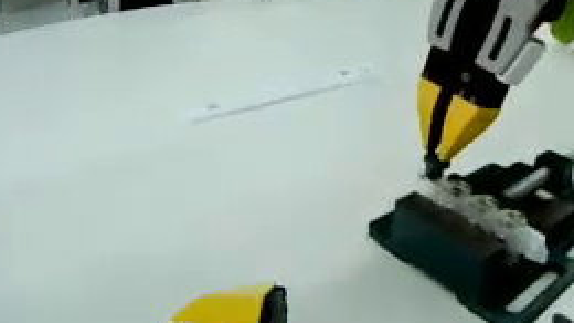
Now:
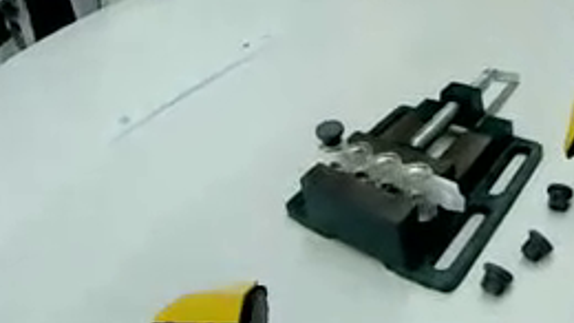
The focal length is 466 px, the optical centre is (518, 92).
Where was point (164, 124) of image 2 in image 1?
[253, 122]
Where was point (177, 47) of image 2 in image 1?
[274, 57]
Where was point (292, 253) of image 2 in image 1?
[364, 268]
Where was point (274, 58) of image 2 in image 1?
[371, 93]
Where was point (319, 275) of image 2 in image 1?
[390, 292]
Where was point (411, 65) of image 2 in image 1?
[503, 129]
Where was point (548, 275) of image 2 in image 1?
out of view
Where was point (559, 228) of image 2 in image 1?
out of view
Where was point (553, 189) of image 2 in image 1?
out of view
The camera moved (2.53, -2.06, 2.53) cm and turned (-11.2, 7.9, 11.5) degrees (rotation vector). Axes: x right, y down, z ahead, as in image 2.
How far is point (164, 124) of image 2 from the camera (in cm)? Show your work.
Match in image 1: (253, 122)
Lens distortion: too large to triangulate
Depth ≈ 37.1 cm
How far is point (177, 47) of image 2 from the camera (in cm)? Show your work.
Match in image 1: (274, 57)
Lens distortion: too large to triangulate
Depth ≈ 52.8 cm
